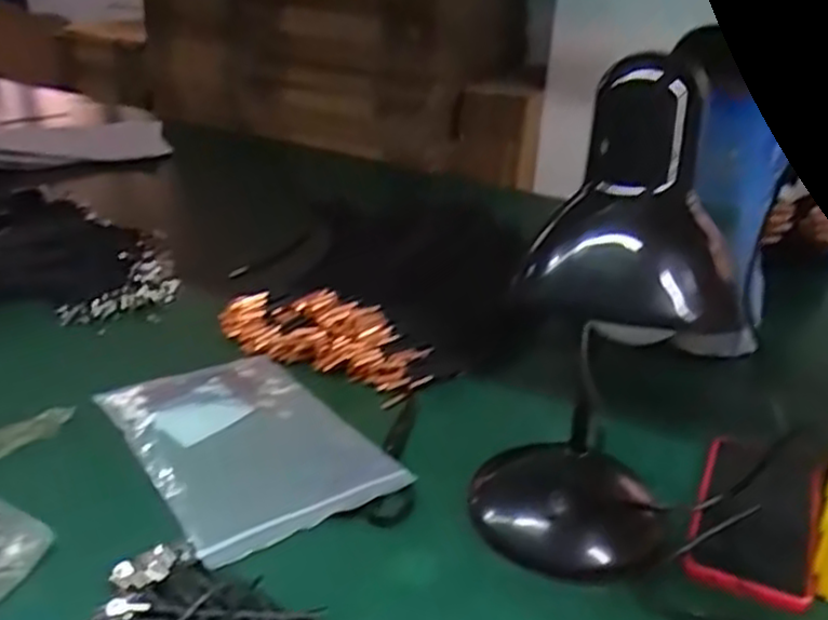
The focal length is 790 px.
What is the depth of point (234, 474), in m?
0.604
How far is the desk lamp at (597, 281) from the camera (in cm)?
45.7
